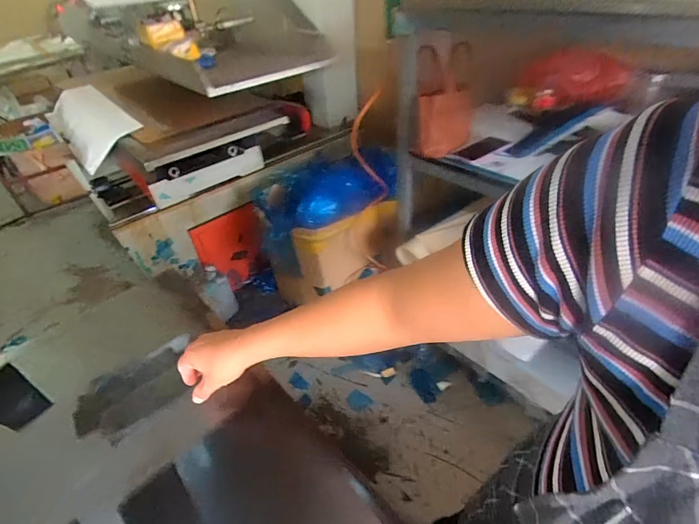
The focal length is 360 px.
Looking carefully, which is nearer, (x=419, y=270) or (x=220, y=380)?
(x=419, y=270)

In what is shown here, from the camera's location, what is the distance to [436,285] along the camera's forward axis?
32.7 cm

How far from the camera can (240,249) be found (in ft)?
5.359

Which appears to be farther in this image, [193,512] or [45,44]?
[45,44]

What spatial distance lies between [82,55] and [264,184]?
1.498 metres

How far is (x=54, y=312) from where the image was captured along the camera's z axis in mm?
1705

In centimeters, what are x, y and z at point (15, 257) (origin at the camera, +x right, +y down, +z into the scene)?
(-179.5, -2.3, 194.7)

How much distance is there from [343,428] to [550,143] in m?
1.070

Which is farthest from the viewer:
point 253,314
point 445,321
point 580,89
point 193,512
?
point 253,314

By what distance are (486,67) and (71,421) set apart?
1.107 m

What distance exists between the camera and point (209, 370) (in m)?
0.451

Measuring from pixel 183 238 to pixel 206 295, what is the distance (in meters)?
0.242

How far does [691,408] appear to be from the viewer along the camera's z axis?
6.01 inches

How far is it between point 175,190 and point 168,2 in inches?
25.14

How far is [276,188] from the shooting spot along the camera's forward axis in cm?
134.1

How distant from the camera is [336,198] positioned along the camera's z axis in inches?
47.96

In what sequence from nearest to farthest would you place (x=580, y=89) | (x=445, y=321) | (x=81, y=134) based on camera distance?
(x=445, y=321) → (x=580, y=89) → (x=81, y=134)

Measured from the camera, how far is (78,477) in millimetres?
458

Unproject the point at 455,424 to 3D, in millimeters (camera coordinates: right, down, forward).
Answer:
(363, 557, 1242)

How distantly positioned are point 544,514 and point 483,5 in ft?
2.589

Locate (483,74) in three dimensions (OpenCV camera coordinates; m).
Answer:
(0.347, -0.486, 0.939)

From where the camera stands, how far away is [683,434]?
0.155 metres
